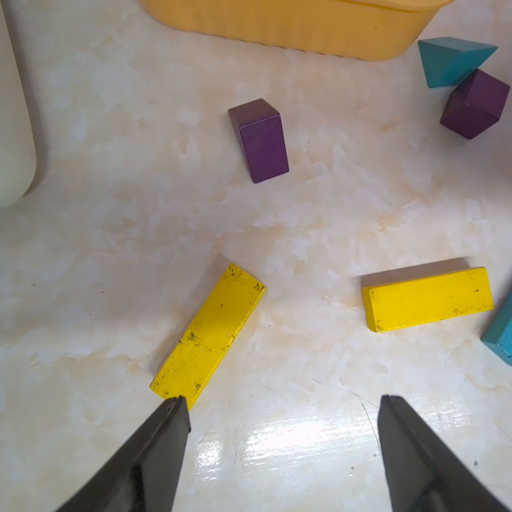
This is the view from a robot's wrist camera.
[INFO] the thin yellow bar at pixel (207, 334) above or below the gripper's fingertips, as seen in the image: Above.
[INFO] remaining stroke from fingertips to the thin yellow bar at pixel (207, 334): 3.3 in.
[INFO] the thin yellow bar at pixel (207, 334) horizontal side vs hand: Left.
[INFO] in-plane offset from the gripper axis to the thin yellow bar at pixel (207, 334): 1.9 in left, then 1.7 in down.
